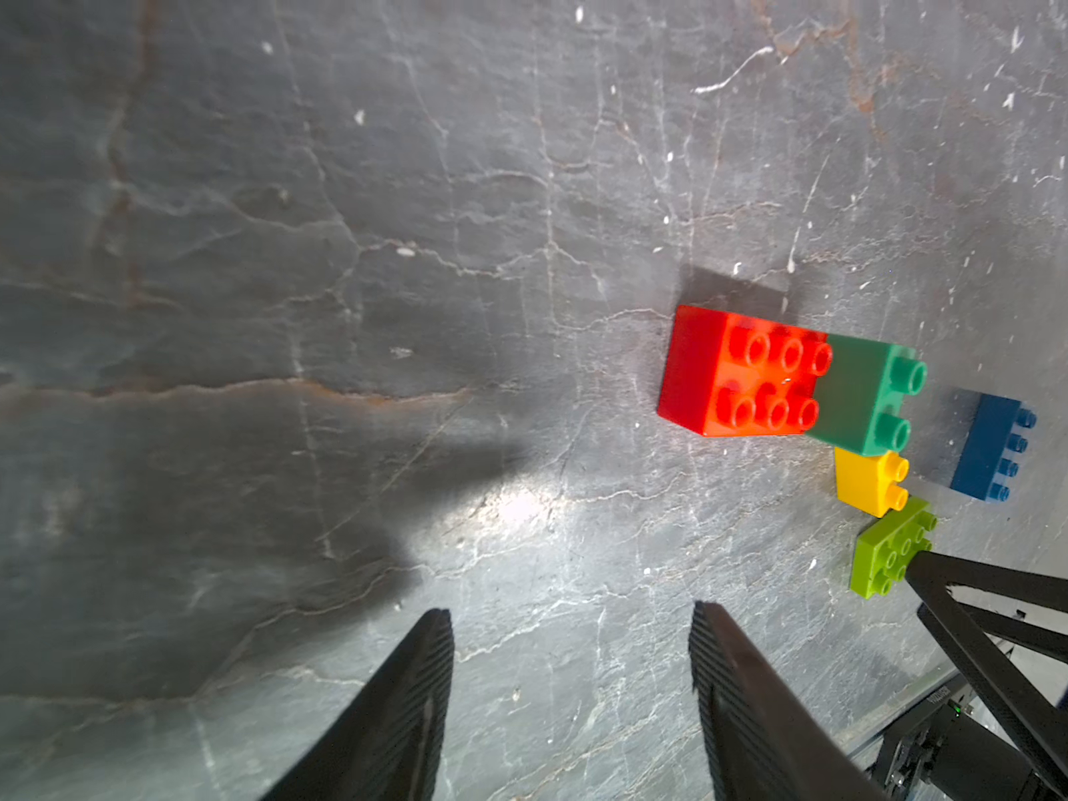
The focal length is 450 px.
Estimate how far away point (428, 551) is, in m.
0.105
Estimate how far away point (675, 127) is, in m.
0.116
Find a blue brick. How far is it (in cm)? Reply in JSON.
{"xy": [995, 440], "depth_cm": 28.9}
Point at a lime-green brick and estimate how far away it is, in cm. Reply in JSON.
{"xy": [892, 541], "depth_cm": 23.9}
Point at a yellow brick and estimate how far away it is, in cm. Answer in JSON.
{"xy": [870, 476], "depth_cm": 19.2}
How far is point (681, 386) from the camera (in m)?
0.127
